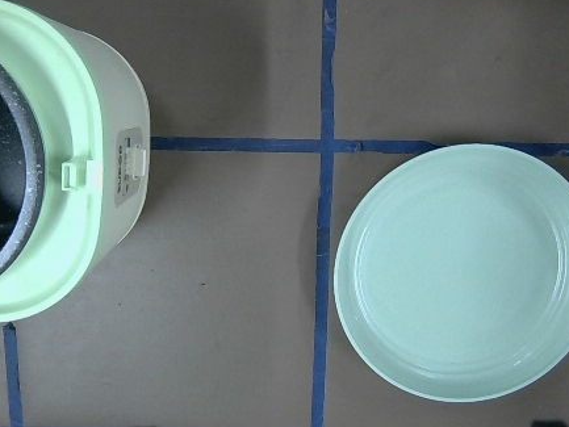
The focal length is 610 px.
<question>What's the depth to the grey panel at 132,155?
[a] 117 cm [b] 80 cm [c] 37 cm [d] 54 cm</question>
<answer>c</answer>
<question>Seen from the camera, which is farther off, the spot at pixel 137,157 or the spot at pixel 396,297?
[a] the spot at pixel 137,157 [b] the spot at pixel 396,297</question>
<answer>b</answer>
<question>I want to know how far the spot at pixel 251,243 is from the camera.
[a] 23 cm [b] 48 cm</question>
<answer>b</answer>
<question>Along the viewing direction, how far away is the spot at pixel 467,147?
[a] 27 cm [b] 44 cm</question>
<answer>b</answer>
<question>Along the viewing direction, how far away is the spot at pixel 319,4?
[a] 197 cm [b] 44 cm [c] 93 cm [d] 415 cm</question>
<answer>b</answer>
